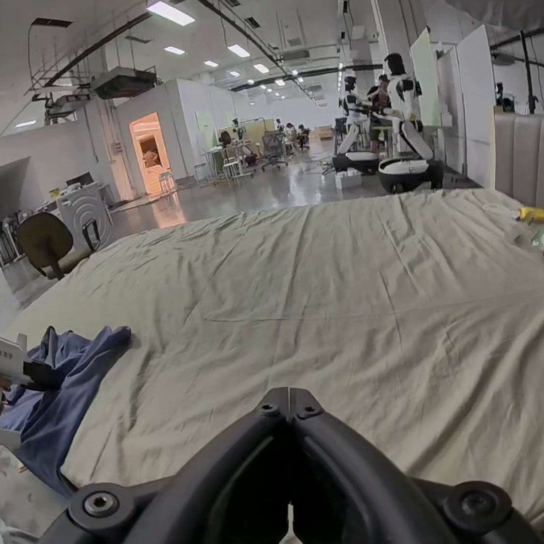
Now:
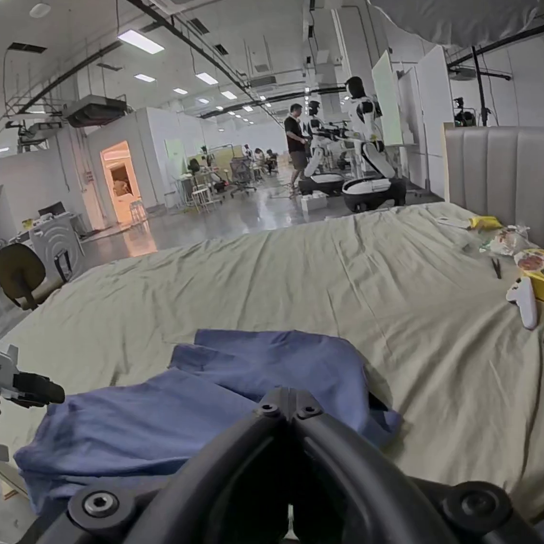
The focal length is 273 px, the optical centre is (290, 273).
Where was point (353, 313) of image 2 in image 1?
[410, 298]
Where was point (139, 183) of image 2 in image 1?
[169, 155]
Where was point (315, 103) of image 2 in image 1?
[351, 79]
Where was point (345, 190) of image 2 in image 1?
[381, 169]
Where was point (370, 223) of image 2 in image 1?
[416, 204]
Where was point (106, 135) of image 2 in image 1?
[136, 106]
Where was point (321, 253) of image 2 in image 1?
[369, 232]
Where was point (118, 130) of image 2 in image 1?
[148, 101]
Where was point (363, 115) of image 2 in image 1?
[402, 93]
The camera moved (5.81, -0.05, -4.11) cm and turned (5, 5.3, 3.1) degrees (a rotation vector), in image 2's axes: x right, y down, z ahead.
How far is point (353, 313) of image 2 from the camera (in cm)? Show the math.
Same point in image 1: (410, 298)
Lens distortion: too large to triangulate
Depth by eye ≈ 53.8 cm
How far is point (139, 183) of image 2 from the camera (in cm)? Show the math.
Same point in image 1: (169, 155)
Lens distortion: too large to triangulate
Depth by eye ≈ 646.5 cm
